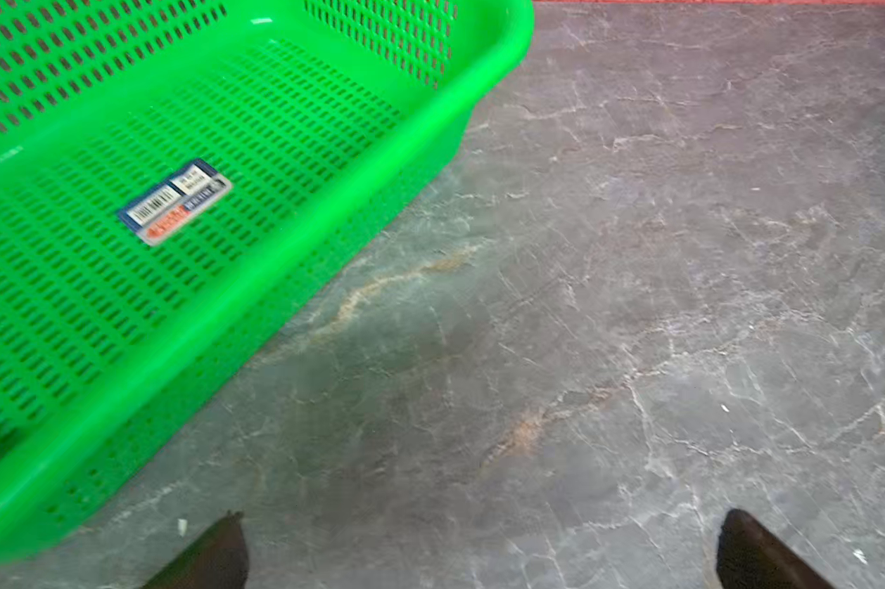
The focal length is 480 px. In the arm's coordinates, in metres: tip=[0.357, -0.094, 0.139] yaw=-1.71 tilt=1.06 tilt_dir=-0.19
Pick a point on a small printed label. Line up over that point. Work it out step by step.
Small printed label: pixel (174, 201)
Where the gripper would land: (451, 572)
Error right in the picture: about -0.167 m
Error up in the picture: about 0.171 m
Picture right, in the arm's axes = (cos(yaw), sin(yaw)) = (cos(-1.71), sin(-1.71)) = (-0.139, -0.990)
Picture up, in the arm's axes = (-sin(yaw), cos(yaw)) = (0.990, -0.139)
Move = error right * picture right + error up * picture up = -0.167 * (-0.139, -0.990) + 0.171 * (0.990, -0.139) = (0.193, 0.142) m
New position = tip + move = (0.357, -0.094) + (0.193, 0.142) = (0.550, 0.048) m
Length of the move = sqrt(0.193^2 + 0.142^2) = 0.240 m
Already lined up (within 0.02 m)? 0.240 >= 0.02, so no
